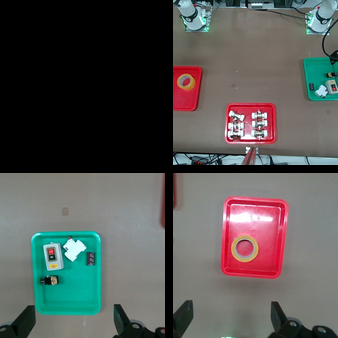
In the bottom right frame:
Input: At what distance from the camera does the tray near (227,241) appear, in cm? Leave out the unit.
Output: 58.5
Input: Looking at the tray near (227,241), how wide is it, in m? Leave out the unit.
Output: 0.263
